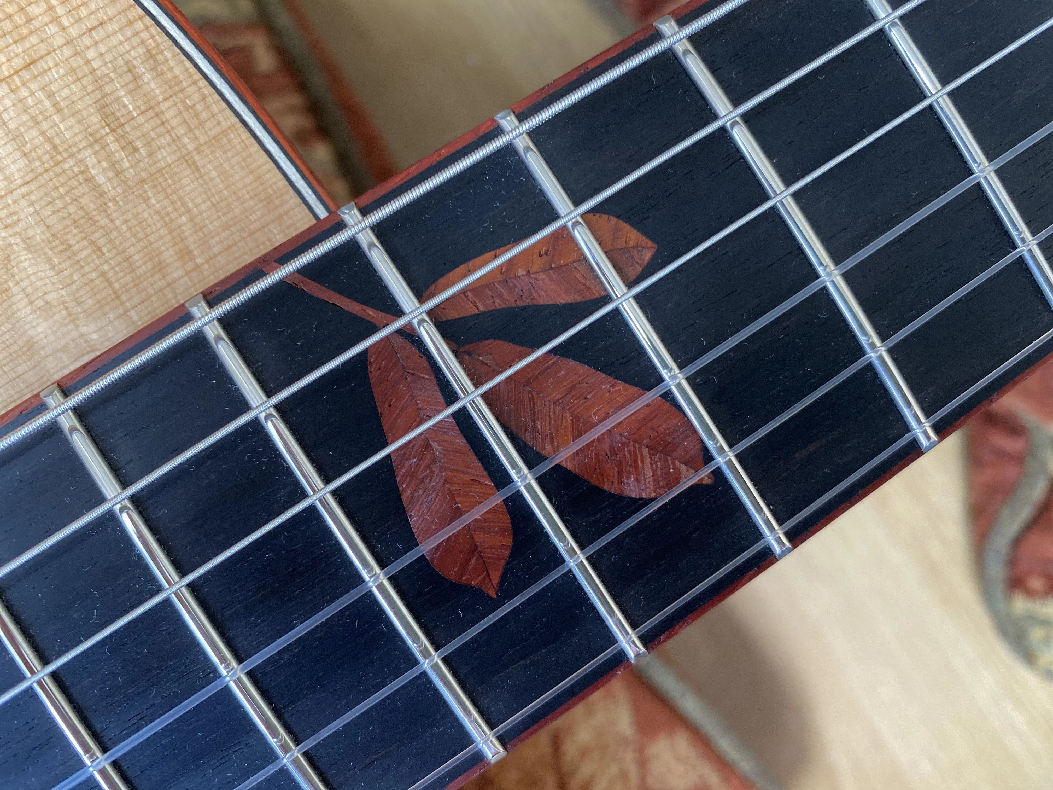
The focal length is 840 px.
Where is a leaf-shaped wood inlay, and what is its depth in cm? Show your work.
Location: (438, 469)
Endpoints: (383, 340), (493, 595)
Size in pixels = sqrt((493 - 383)^2 + (595 - 340)^2) = 278 px
Physical size: about 3.0 cm
Depth = focal length * physical size / size in pixels = 840 * 3.0 / 278 = 9.1 cm
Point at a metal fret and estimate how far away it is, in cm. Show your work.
Location: (351, 536)
Endpoints: (193, 299), (496, 757)
Size in pixels = sqrt((496 - 193)^2 + (757 - 299)^2) = 549 px
Physical size: about 6.0 cm
Depth = focal length * physical size / size in pixels = 840 * 6.0 / 549 = 9.2 cm
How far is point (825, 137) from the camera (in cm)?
9.5
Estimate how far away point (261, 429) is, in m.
0.090
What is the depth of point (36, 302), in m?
0.107
